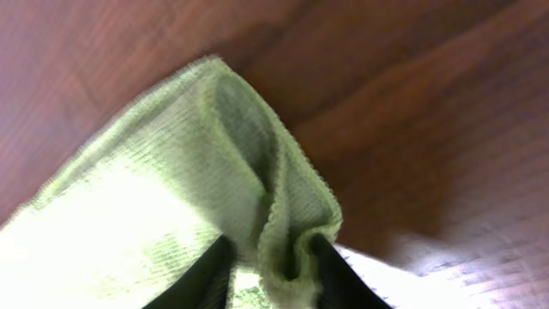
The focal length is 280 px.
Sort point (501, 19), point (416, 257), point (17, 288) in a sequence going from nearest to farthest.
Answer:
1. point (501, 19)
2. point (416, 257)
3. point (17, 288)

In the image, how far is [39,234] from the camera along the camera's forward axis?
17.0 centimetres

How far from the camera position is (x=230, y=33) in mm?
102

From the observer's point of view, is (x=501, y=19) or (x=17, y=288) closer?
(x=501, y=19)

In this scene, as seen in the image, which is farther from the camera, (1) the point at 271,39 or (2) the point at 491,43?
(1) the point at 271,39

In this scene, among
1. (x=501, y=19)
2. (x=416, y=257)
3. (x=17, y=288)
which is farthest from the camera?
(x=17, y=288)

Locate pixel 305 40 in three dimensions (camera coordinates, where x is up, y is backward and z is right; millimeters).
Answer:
(37, -92, 11)

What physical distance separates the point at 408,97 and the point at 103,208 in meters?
0.14

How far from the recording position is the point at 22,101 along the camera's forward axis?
16.3 cm

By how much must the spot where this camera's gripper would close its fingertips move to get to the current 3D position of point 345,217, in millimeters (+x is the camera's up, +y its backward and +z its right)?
(12, -4, 26)

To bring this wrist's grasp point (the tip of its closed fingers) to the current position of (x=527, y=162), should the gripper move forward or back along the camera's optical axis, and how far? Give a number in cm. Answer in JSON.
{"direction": "back", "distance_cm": 1.9}

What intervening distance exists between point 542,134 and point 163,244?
142 mm

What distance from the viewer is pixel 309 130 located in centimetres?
9.8

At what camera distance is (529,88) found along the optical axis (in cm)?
7.2

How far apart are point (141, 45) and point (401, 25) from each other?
4.02 inches

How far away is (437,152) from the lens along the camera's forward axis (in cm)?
8.3

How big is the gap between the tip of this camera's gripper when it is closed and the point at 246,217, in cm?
1.5

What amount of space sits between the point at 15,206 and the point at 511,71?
0.899ft

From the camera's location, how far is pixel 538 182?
7.5cm

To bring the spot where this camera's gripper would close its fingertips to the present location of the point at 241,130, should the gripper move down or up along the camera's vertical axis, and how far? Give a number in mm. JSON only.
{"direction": "up", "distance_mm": 43}

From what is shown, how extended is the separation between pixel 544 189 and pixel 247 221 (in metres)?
0.09

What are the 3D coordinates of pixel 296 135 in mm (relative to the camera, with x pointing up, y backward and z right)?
(6, -100, 9)

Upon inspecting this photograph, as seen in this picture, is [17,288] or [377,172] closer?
[377,172]

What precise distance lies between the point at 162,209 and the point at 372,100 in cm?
9.7

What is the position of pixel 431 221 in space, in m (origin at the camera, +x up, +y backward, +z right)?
(-0.022, -0.088, 0.051)

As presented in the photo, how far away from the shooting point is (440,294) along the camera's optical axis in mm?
91

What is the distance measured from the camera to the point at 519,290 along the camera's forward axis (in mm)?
82
